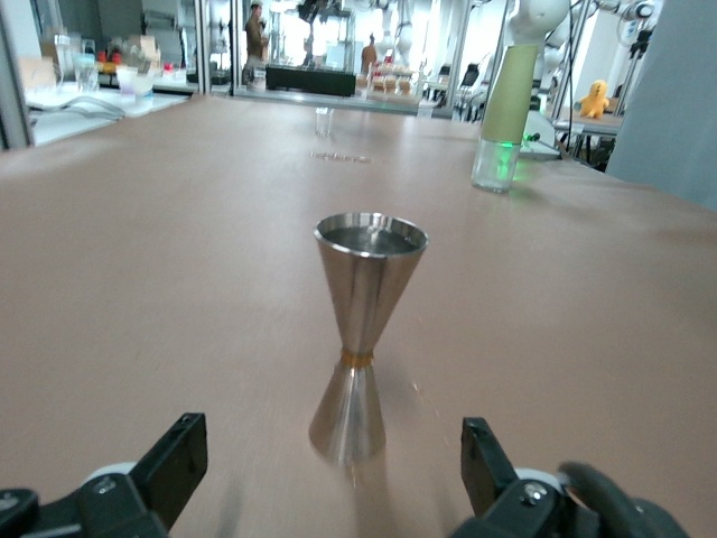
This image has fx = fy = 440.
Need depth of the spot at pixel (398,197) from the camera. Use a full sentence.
The spot at pixel (398,197) has a depth from the camera of 26.4 inches.
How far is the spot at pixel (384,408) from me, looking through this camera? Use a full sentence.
The distance between the lens and the spot at pixel (384,408) is 10.2 inches.
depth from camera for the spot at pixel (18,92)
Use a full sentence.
In this image, the depth of the spot at pixel (18,92) is roughly 24.5 inches.
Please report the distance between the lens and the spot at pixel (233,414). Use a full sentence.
The camera sees the spot at pixel (233,414) at a depth of 9.5 inches.
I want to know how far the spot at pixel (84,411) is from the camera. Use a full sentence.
Measured from the camera, the spot at pixel (84,411) is 9.1 inches away.
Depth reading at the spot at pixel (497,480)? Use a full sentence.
Relative to the camera, the spot at pixel (497,480) sits at a depth of 4.5 inches.
